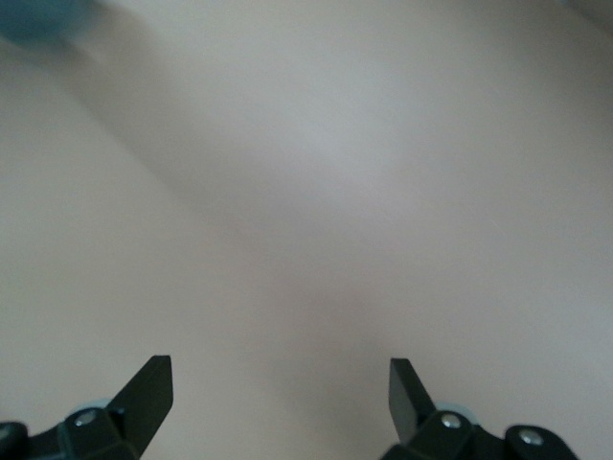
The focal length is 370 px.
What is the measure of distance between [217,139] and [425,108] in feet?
0.884

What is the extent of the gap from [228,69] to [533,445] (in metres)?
0.510

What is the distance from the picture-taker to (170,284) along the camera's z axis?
0.508 metres

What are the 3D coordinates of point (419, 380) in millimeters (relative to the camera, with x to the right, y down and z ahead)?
(38, 51, 126)

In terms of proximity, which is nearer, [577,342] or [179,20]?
[577,342]

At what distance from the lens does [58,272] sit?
1.764 feet

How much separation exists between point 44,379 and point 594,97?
0.817 m

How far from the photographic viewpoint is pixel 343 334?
468 mm

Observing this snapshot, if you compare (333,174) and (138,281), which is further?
(138,281)

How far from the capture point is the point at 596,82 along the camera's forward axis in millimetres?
419

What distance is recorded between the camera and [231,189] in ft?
1.618

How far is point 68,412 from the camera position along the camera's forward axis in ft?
1.760

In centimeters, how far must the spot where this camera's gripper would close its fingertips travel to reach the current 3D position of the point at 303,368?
33.4

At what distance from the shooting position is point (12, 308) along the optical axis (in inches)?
21.71

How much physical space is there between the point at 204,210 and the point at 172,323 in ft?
0.531

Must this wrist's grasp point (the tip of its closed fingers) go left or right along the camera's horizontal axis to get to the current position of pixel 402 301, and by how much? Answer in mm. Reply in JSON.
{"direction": "right", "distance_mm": 126}

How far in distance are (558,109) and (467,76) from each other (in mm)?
110

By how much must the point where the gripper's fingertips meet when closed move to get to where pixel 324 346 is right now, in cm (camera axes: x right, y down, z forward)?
(3.0, 8.7, 30.8)

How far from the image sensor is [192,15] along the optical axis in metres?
0.501

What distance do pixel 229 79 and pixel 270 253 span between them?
239 millimetres

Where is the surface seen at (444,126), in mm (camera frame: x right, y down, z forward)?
(165, -126, 447)

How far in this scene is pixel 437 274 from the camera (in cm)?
44.9

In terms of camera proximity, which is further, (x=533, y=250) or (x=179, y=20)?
(x=179, y=20)

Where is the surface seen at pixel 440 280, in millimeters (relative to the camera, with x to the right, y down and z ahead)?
(159, 59, 448)

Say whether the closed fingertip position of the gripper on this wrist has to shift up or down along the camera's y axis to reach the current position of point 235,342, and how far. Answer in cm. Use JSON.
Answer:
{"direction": "down", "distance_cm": 8.8}
